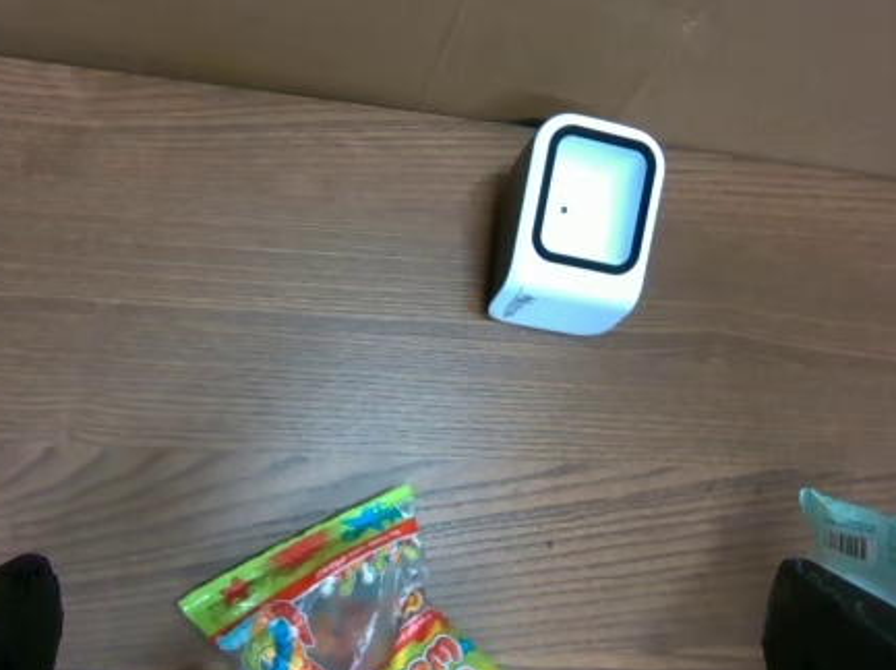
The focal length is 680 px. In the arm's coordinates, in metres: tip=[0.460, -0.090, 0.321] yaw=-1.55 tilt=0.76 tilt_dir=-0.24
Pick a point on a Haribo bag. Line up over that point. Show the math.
Haribo bag: pixel (352, 656)
Spot straight below the gripper: (274, 555)
Gap right in the picture ≈ 0.043 m
Gap up in the picture ≈ -0.052 m
Picture right, in the arm's axes = (cos(yaw), sin(yaw)) = (cos(-1.55), sin(-1.55)) = (0.021, -1.000)
Picture up, in the arm's axes = (-sin(yaw), cos(yaw)) = (1.000, 0.021)
Move = gap right × picture right + gap up × picture up = 0.043 × (0.021, -1.000) + (-0.052) × (1.000, 0.021) = (-0.051, -0.044) m
New position = tip + move = (0.460, -0.090) + (-0.051, -0.044) = (0.409, -0.134) m
Distance to move = √((-0.051)² + (-0.044)²) = 0.067 m
Lined up already (within 0.02 m)? 0.067 ≥ 0.02, so no
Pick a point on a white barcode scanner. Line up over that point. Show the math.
White barcode scanner: pixel (588, 170)
Spot straight below the gripper: (274, 555)
Gap right in the picture ≈ 0.174 m
Gap up in the picture ≈ 0.230 m
Picture right, in the arm's axes = (cos(yaw), sin(yaw)) = (cos(-1.55), sin(-1.55)) = (0.021, -1.000)
Picture up, in the arm's axes = (-sin(yaw), cos(yaw)) = (1.000, 0.021)
Move = gap right × picture right + gap up × picture up = 0.174 × (0.021, -1.000) + 0.230 × (1.000, 0.021) = (0.234, -0.169) m
New position = tip + move = (0.460, -0.090) + (0.234, -0.169) = (0.694, -0.259) m
Distance to move = √(0.234² + (-0.169)²) = 0.289 m
Lined up already (within 0.02 m)? 0.289 ≥ 0.02, so no
